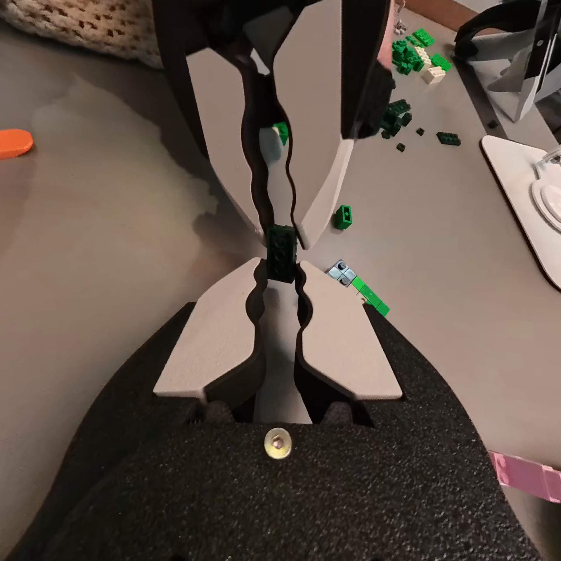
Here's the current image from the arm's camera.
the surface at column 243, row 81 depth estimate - 0.098 meters
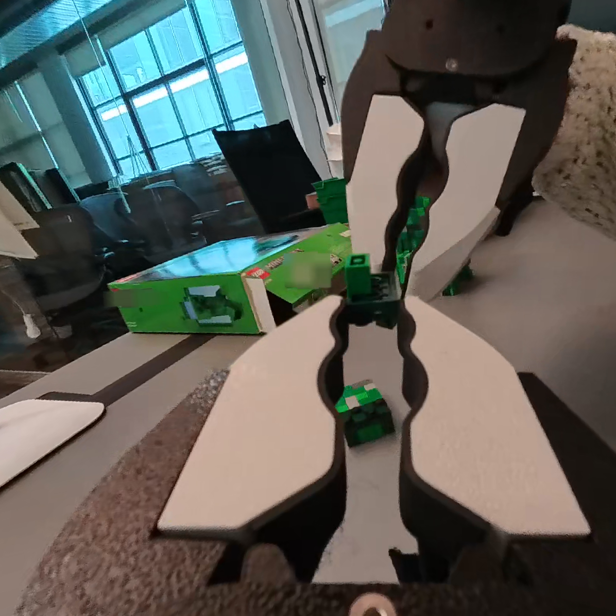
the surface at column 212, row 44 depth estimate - 4.889 meters
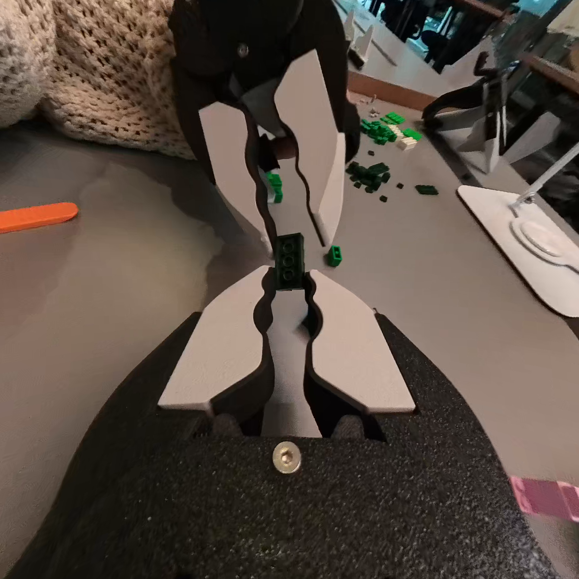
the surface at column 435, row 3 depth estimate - 2.160 meters
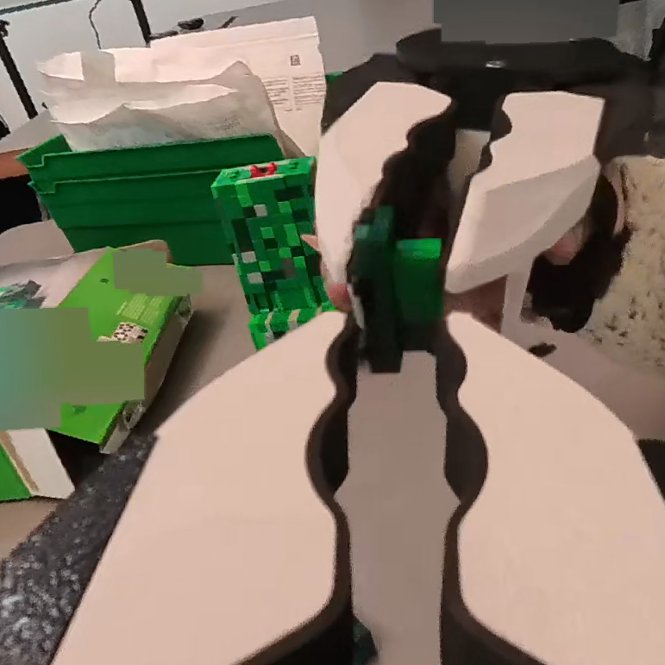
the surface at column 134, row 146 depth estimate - 0.666 meters
